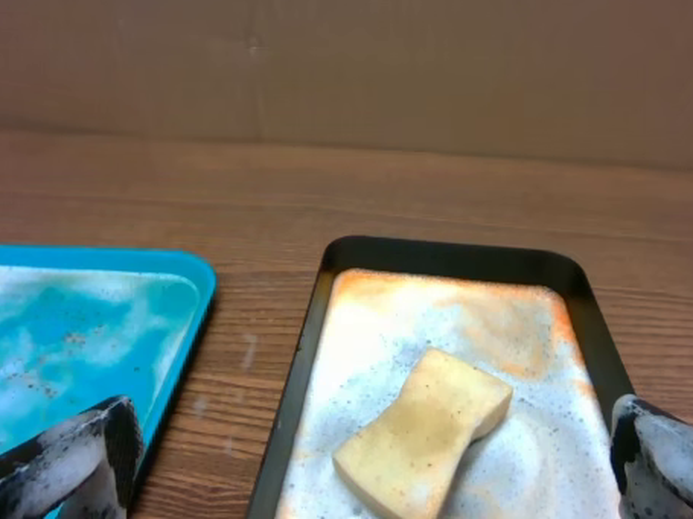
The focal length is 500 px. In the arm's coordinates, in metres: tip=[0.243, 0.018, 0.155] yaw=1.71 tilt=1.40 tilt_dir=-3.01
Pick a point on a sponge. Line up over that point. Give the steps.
Sponge: pixel (396, 463)
Where the gripper would land: below the image
Gap right in the image ≈ 0.016 m
Gap up in the image ≈ 0.073 m
Image right, in the arm's axes = (cos(yaw), sin(yaw)) = (cos(1.71), sin(1.71)) = (-0.139, 0.990)
Image up, in the arm's axes = (-sin(yaw), cos(yaw)) = (-0.990, -0.139)
Move = gap right × image right + gap up × image up = 0.016 × (-0.139, 0.990) + 0.073 × (-0.990, -0.139) = (-0.074, 0.006) m
Goal = tip + move = (0.243, 0.018) + (-0.074, 0.006) = (0.169, 0.024) m
Length of the move = √((-0.074)² + 0.006²) = 0.074 m
Lined up already (within 0.02 m)? 0.074 ≥ 0.02, so no
